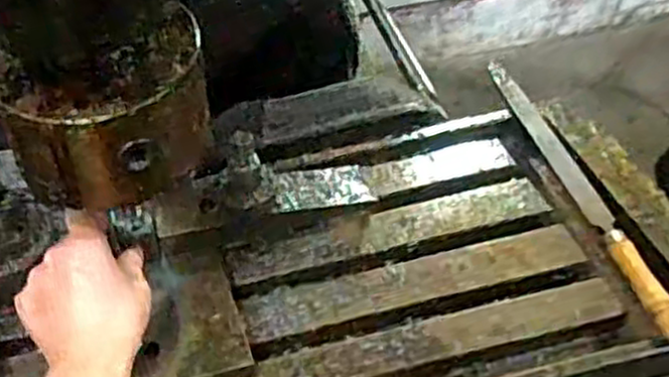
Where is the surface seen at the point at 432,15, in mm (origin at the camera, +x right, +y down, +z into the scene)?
(248, -459, 2082)

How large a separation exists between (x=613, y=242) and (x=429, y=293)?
135 millimetres

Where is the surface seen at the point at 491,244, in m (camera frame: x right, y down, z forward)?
(0.111, 0.040, 0.595)

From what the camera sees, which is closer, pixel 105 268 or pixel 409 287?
pixel 105 268

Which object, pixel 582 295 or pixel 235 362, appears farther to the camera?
pixel 582 295

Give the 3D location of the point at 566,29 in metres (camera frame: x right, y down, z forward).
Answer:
(0.606, -0.430, 2.190)

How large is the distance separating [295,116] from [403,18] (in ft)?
4.89

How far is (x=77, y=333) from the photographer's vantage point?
0.43m

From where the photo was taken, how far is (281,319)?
0.54 metres

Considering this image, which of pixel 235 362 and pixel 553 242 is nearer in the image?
pixel 235 362

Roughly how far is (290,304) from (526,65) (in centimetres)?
172.4

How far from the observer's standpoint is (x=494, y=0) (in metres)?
2.06

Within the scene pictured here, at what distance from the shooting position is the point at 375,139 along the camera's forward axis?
2.183 feet

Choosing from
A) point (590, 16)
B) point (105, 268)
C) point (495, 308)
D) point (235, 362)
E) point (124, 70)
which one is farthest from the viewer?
point (590, 16)

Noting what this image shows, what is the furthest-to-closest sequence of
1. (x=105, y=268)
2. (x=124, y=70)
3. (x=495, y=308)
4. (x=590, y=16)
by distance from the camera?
(x=590, y=16) → (x=495, y=308) → (x=105, y=268) → (x=124, y=70)

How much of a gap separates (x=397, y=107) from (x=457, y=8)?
1.47 meters

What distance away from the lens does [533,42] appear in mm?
2140

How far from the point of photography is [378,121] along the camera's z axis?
0.67 metres

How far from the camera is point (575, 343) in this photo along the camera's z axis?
55.6 centimetres

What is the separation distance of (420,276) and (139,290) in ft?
0.70

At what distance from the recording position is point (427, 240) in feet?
1.97

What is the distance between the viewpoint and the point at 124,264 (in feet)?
1.62

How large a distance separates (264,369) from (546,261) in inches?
8.79
